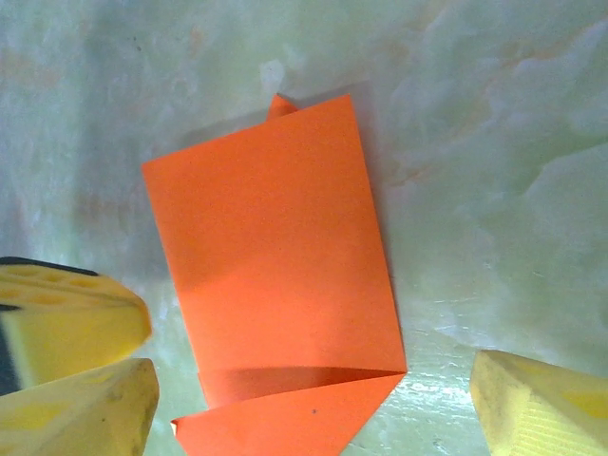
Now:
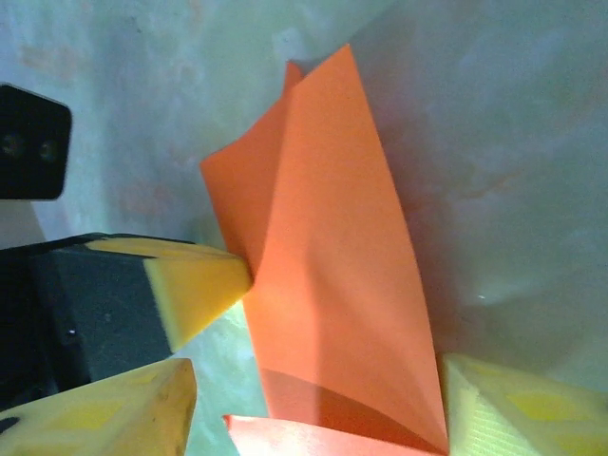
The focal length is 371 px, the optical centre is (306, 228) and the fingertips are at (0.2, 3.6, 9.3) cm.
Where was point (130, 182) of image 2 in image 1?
[108, 180]
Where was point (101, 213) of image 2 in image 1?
[66, 210]
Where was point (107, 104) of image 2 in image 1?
[93, 108]
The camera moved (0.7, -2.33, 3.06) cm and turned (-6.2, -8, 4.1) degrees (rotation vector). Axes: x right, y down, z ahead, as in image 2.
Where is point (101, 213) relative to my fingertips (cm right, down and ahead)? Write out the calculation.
In image 1: (66, 210)
Lens distortion: small
With the camera's turn undone = (66, 210) rotated by (6.2, 8, -4.1) degrees = (130, 187)
Disparity in x = 130 - 101 = 29 px
Pixels from centre = 130 - 306 = -176 px
Depth = (focal length × move right - pixels from centre × move ahead) / disparity = (371 × 0.7 - (-176) × 3.06) / 29 = (259.7 - (-538.56)) / 29 = 798.26 / 29 = 27.5 cm
Right of the camera ≈ -15.3 cm
Down from the camera ≈ -1.2 cm
From the fingertips = (right, down, depth) - fingertips = (-15.3, -1.2, 27.5) - (0.2, 3.6, 9.3) = (-15.5, -4.8, 18.2) cm
Would the fingertips close on that exact spot? no
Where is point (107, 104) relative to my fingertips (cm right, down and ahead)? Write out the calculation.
In image 1: (93, 108)
Lens distortion: small
With the camera's turn undone = (93, 108) rotated by (6.2, 8, -4.1) degrees = (142, 86)
Disparity in x = 142 - 107 = 35 px
Pixels from centre = 142 - 306 = -164 px
Depth = (focal length × move right - pixels from centre × move ahead) / disparity = (371 × 0.7 - (-164) × 3.06) / 35 = (259.7 - (-501.84)) / 35 = 761.54 / 35 = 21.8 cm
Right of the camera ≈ -11.8 cm
Down from the camera ≈ -7.4 cm
From the fingertips = (right, down, depth) - fingertips = (-11.8, -7.4, 21.8) - (0.2, 3.6, 9.3) = (-12.0, -11.0, 12.5) cm
Would the fingertips close on that exact spot? no
